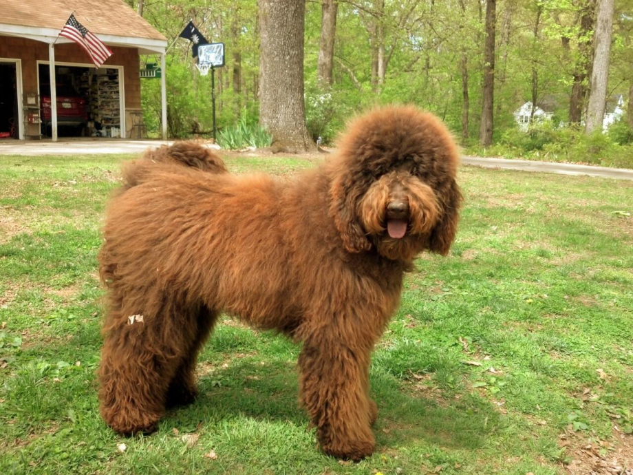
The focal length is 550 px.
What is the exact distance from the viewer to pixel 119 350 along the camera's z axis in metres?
3.25

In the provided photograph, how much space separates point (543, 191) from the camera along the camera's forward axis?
37.0 ft

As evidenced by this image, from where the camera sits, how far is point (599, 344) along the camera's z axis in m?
4.77

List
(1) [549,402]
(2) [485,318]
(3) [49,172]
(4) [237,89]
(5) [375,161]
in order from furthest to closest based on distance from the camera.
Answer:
1. (4) [237,89]
2. (3) [49,172]
3. (2) [485,318]
4. (1) [549,402]
5. (5) [375,161]

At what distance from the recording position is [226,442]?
327cm

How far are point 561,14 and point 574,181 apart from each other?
27.7m

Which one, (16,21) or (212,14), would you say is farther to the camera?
(212,14)

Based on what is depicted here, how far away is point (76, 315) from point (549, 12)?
30890mm

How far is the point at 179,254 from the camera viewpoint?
10.3ft

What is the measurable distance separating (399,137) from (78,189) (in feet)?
23.7

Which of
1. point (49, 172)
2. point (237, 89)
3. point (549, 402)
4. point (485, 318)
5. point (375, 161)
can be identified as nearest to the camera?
point (375, 161)

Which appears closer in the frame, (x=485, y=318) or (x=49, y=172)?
(x=485, y=318)

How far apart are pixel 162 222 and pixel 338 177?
1.08 meters

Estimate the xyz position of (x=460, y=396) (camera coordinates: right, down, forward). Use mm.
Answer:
(1058, 1164, 4020)

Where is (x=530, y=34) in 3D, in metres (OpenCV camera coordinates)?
(16.28, -15.44, 41.59)

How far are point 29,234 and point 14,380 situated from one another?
3347 millimetres

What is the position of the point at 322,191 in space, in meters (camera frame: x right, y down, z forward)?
(0.03, -0.26, 3.12)

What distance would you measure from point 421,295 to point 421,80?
32.7 m

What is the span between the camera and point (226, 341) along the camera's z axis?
15.0 ft

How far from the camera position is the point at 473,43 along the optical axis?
87.4 ft

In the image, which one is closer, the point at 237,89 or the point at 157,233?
the point at 157,233

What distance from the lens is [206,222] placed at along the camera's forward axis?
3.18 meters

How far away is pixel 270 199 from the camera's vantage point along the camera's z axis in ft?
10.6
